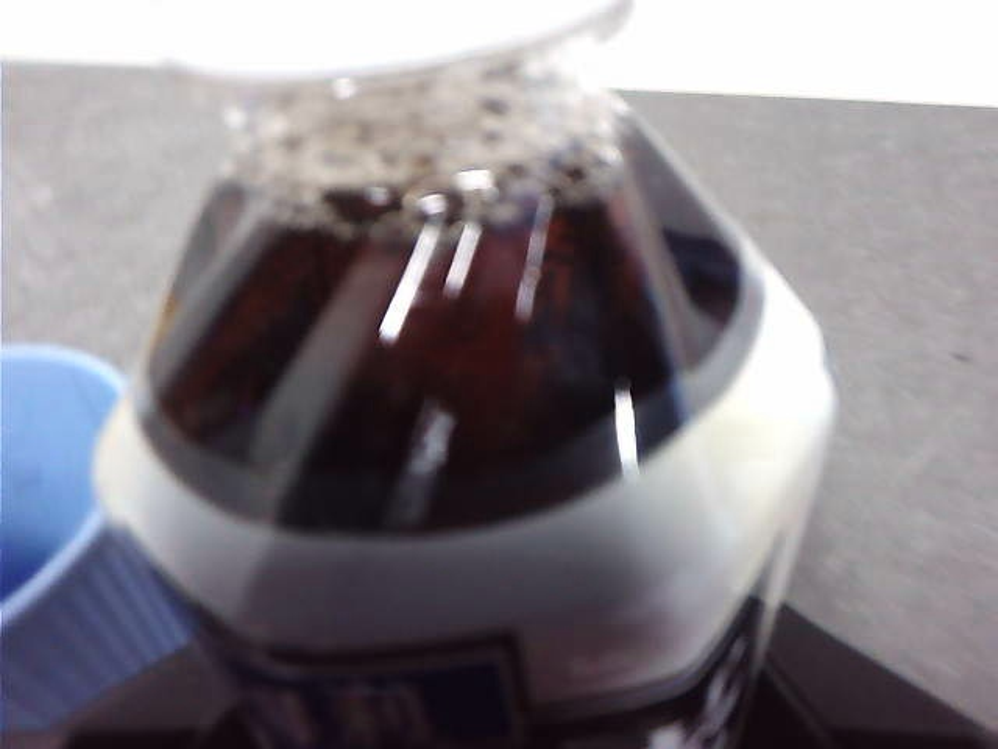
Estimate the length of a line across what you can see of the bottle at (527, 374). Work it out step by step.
Physical size ≈ 30.0 cm
Endpoints: (138, 374), (827, 374)
Apparent size = 827 - 138 = 689 px
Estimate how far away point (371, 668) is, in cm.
18.9
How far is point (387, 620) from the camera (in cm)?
22.6
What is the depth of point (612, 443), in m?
0.28
